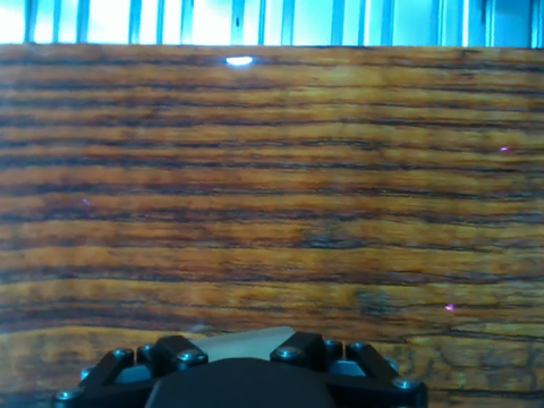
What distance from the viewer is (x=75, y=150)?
1.284 ft

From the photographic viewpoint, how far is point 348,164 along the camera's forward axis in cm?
40.6

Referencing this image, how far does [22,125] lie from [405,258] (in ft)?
1.034

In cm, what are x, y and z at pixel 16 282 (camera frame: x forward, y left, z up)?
(38.4, 19.5, -6.0)

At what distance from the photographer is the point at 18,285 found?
1.259 ft

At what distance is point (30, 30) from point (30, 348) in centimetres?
24.6

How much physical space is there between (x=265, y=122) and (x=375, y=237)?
0.408 feet

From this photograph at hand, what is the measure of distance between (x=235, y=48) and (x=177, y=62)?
0.155 ft

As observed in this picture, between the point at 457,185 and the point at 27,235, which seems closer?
the point at 27,235

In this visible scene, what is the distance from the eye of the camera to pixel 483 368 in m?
0.405

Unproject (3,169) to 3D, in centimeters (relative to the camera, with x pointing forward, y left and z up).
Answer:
(38.7, 20.6, 2.7)

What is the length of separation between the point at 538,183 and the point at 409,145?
0.106 metres

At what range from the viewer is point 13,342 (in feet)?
1.251

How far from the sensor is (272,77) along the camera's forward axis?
15.94 inches

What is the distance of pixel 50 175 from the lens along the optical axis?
15.32 inches

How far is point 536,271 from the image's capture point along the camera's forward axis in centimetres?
41.2

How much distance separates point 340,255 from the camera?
402 mm

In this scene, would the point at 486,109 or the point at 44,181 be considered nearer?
the point at 44,181

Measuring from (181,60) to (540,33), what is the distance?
28.8cm

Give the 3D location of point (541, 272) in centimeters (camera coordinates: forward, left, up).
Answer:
(41.2, -21.0, -5.3)
